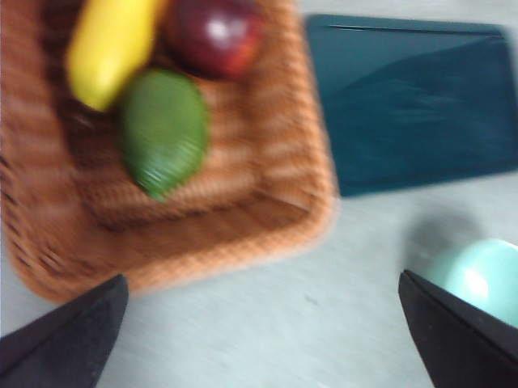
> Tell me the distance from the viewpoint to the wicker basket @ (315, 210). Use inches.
10.1 inches
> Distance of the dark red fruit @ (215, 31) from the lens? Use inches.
9.3 inches
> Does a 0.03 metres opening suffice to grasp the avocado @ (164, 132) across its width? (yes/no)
no
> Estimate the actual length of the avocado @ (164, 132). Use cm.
8.2 centimetres
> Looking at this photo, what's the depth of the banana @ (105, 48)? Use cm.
23.4 centimetres
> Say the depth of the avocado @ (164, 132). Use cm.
23.0 centimetres
